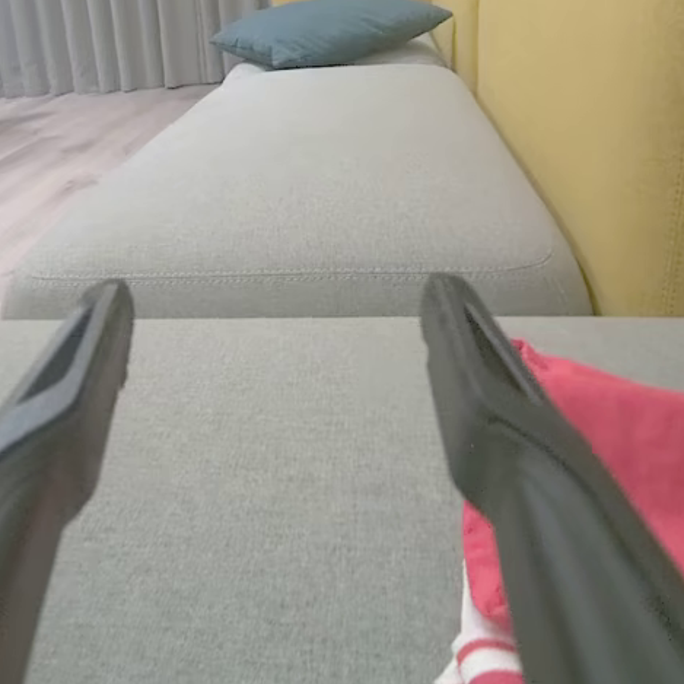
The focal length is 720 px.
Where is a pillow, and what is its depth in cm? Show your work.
Location: (327, 29)
Opposite edges: (227, 52), (437, 6)
Size in the image = sqrt((437 - 227)^2 + (52 - 6)^2) = 215 px
Real size ≈ 53.4 cm
Depth = focal length * real size / size in the image = 720 * 53.4 / 215 = 178.8 cm
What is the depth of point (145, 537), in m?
0.285
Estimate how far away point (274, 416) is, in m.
0.355
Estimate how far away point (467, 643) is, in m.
0.216
